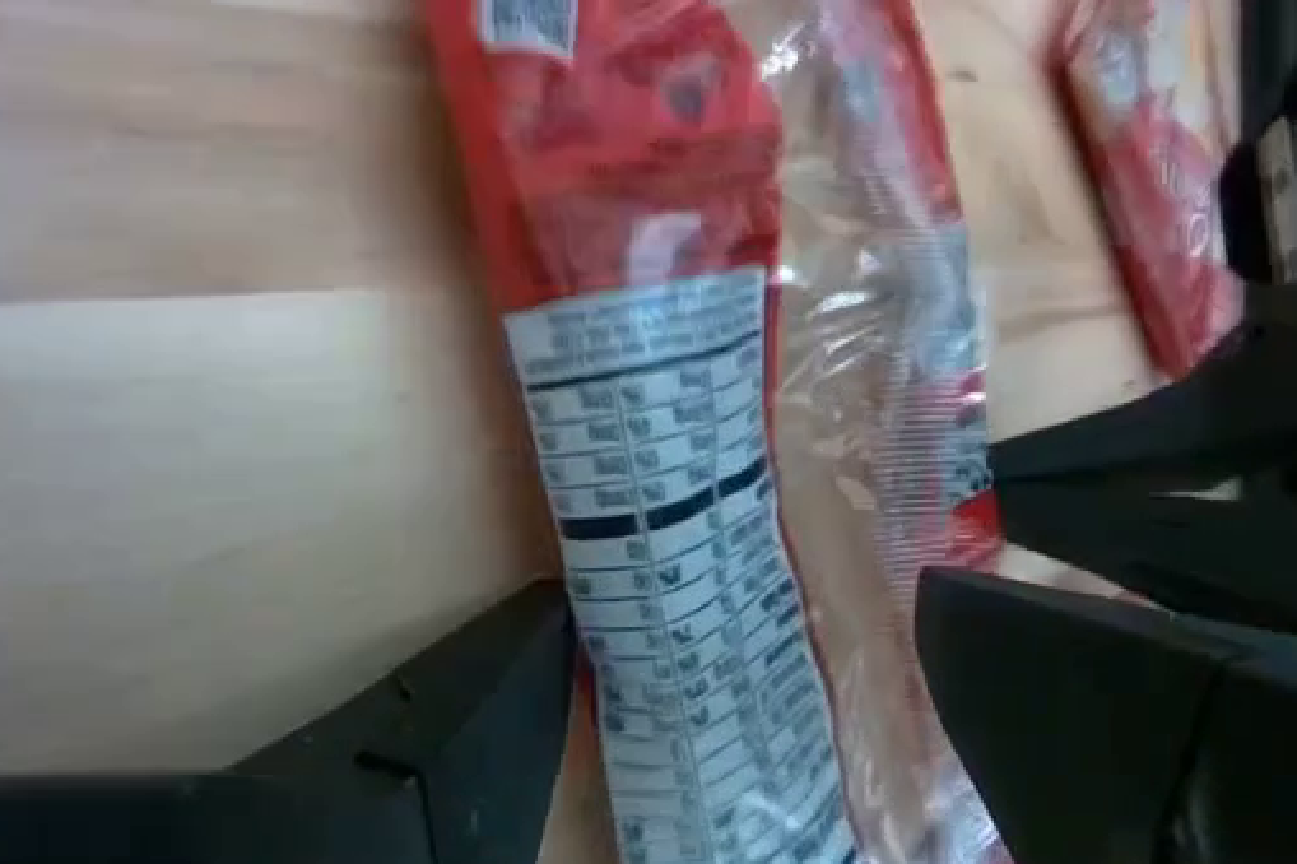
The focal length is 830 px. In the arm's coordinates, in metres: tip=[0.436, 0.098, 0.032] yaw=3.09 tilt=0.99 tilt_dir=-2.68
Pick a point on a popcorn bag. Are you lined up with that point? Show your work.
Popcorn bag: pixel (719, 225)
Going straight down, the gripper lands at: (743, 612)
Error right in the image ≈ -0.009 m
Error up in the image ≈ 0.050 m
Image right, in the arm's axes = (cos(yaw), sin(yaw)) = (cos(3.09), sin(3.09)) = (-0.999, 0.052)
Image up, in the arm's axes = (-sin(yaw), cos(yaw)) = (-0.052, -0.999)
Move = error right × image right + error up × image up = -0.009 × (-0.999, 0.052) + 0.050 × (-0.052, -0.999) = (0.006, -0.050) m
New position = tip + move = (0.436, 0.098) + (0.006, -0.050) = (0.442, 0.048) m
Distance to move = √(0.006² + (-0.050)²) = 0.050 m
Lined up (within 0.02 m)? 0.050 ≥ 0.02, so no
